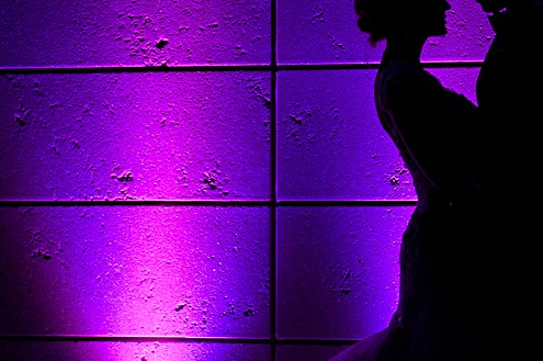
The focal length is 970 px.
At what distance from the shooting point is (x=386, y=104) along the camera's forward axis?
2.21 meters

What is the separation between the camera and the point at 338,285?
3.71 meters

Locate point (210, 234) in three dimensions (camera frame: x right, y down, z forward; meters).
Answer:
(-0.24, 0.21, 3.75)

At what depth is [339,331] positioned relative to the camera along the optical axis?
146 inches

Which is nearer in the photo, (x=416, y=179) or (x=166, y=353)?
(x=416, y=179)

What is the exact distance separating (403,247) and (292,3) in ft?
5.16

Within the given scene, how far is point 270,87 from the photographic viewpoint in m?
3.73

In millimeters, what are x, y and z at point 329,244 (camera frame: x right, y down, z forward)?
(220, 240, 3709)

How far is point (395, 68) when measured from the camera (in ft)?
7.27

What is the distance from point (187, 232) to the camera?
12.3 feet

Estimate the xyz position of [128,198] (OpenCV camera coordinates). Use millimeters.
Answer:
(-558, 68, 3785)

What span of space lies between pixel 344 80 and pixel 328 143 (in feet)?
0.81

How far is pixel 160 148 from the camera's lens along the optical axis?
3768 mm

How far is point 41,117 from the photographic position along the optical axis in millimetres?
3815

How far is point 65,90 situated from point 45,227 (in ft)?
1.80

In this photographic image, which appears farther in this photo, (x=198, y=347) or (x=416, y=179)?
(x=198, y=347)

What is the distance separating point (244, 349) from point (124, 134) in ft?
3.11

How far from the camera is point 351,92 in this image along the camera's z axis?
12.1 ft

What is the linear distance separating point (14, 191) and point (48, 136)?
26cm

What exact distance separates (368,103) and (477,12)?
1.76 feet
